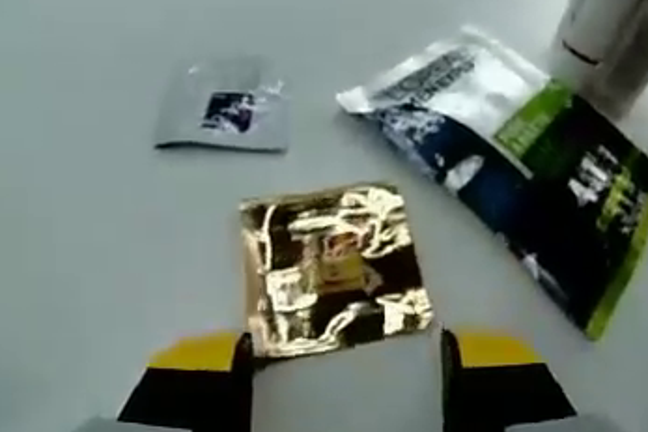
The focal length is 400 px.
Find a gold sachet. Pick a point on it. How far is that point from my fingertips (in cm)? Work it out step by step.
Where the fingertips would meet: pixel (325, 318), depth ≈ 12.4 cm
Gold sachet: pixel (335, 283), depth ≈ 13.5 cm
Ahead = object depth - fingertip depth = 13.5 - 12.4 = 1.1 cm
Right of the fingertips ≈ 0.3 cm
Down from the fingertips ≈ -0.9 cm
Straight-line distance = √(ahead² + right² + down²) = √(1.1² + 0.3² + (-0.9)²) = 1.5 cm
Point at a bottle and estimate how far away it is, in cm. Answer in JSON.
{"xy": [617, 92], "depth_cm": 18.3}
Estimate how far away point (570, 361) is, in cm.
11.7
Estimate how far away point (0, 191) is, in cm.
14.7
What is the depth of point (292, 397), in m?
0.11
